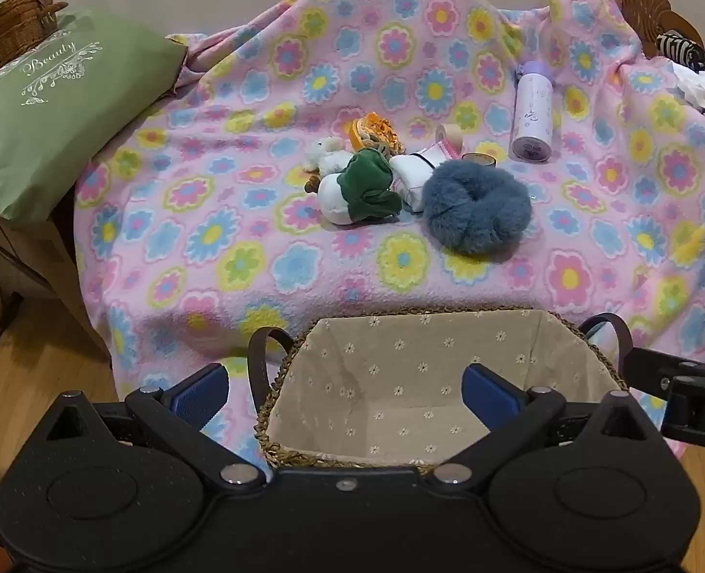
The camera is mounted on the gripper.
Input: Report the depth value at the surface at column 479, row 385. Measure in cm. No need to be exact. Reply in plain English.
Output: The camera is separated from the surface at column 479, row 385 by 12 cm.
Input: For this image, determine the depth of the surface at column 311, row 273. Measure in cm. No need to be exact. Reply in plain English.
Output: The range from the camera to the surface at column 311, row 273 is 33 cm.
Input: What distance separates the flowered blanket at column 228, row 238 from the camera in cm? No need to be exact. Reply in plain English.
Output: The distance from the camera to the flowered blanket at column 228, row 238 is 37 cm.
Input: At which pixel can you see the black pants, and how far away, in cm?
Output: I can't see the black pants here.
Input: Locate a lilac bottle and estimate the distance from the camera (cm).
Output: column 534, row 112, 45 cm
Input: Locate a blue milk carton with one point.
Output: I can't tell, because I don't see any blue milk carton.
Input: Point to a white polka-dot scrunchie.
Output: This image doesn't seem to have a white polka-dot scrunchie in it.
